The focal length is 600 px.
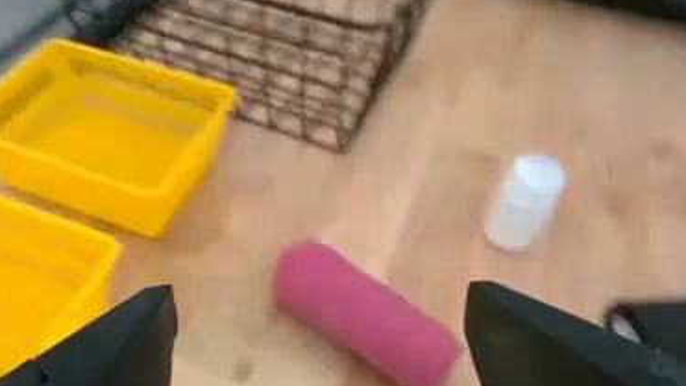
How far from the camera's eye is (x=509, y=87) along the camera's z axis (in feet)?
1.74

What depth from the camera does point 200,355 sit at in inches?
12.39

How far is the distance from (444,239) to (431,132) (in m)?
0.11

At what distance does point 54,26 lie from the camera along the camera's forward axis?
1926 millimetres

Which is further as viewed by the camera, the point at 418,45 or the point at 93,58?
the point at 418,45

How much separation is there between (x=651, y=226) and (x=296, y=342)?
262mm

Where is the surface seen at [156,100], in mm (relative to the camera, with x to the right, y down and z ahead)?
(-132, -65, 411)

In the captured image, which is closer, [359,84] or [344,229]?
[344,229]

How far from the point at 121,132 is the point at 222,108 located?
9.5 cm

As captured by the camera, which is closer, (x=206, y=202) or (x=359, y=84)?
(x=206, y=202)

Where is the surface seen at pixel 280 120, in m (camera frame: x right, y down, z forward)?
(-0.050, -0.056, 0.462)

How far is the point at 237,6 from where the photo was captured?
0.57 m

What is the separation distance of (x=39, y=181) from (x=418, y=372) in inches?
9.82

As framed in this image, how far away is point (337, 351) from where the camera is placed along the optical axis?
0.33 meters

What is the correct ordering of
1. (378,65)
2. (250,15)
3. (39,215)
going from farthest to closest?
(250,15)
(378,65)
(39,215)

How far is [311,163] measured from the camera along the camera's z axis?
43.5 cm

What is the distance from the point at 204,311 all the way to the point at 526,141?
0.932 feet

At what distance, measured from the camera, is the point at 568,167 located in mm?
467

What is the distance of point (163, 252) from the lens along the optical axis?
1.181 feet

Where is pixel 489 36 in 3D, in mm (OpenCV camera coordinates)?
(134, -147, 584)

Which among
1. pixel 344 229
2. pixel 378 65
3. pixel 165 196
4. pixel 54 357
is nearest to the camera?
pixel 54 357

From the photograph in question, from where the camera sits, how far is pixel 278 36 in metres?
0.54

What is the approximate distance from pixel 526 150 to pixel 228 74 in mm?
244
